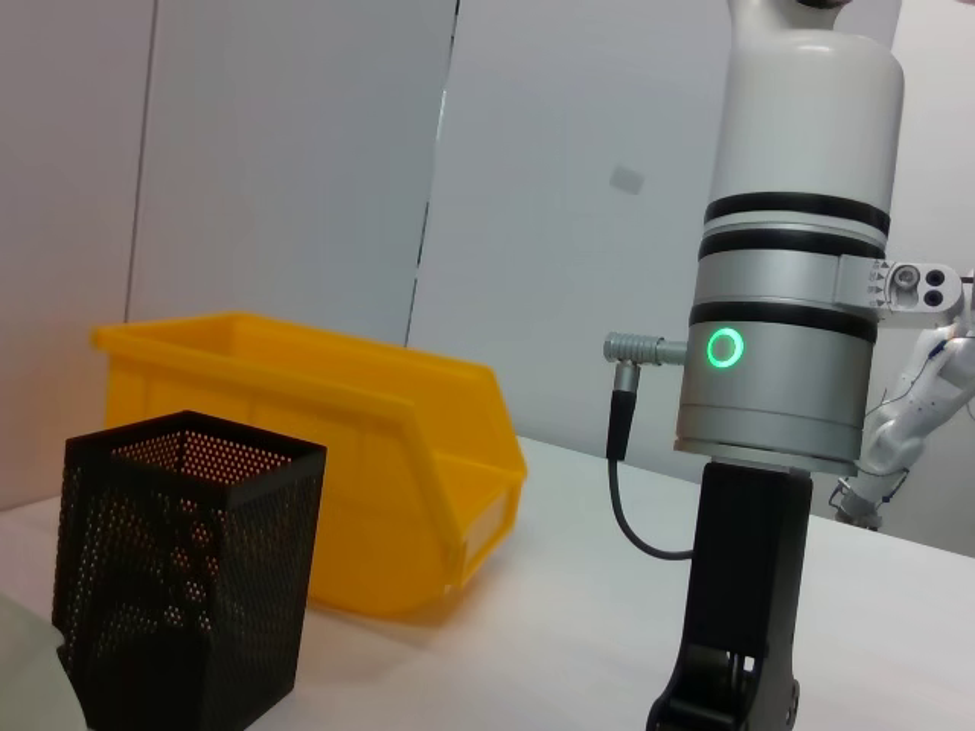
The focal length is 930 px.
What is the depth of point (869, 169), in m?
0.301
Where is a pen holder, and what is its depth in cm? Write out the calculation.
Location: (191, 509)
Edges: (56, 564), (307, 584)
Span in pixels = √((307 - 56)² + (584 - 564)²) = 252 px
Real span ≈ 9.6 cm
Depth = focal length · real span / span in pixels = 930 · 9.6 / 252 = 35.4 cm
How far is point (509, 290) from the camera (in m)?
0.932
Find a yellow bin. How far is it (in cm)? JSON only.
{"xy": [424, 472], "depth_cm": 45.1}
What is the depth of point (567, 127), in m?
0.892
